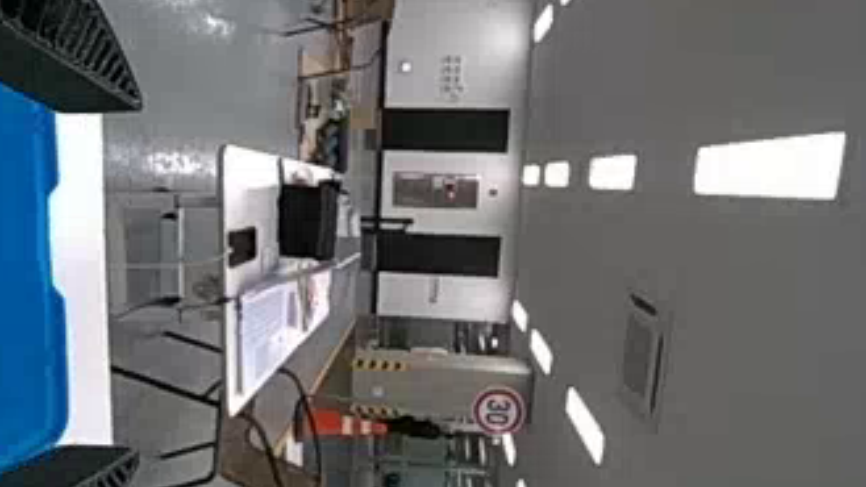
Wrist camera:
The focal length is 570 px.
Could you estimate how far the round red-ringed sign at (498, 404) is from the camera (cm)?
The camera is 498.2 cm from the round red-ringed sign at (498, 404).
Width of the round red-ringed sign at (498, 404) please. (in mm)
Around 409 mm, I'd say.
